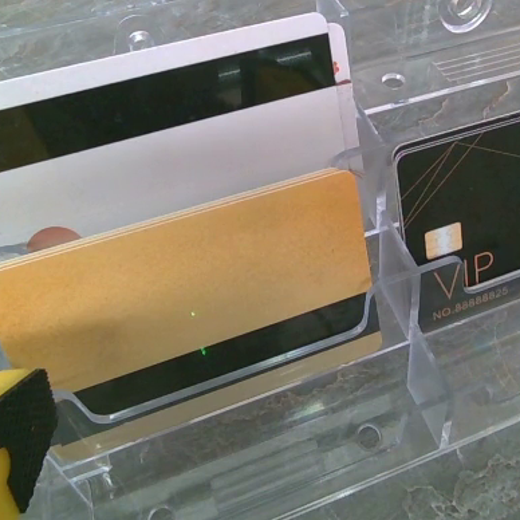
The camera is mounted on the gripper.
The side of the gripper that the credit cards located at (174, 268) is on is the left.
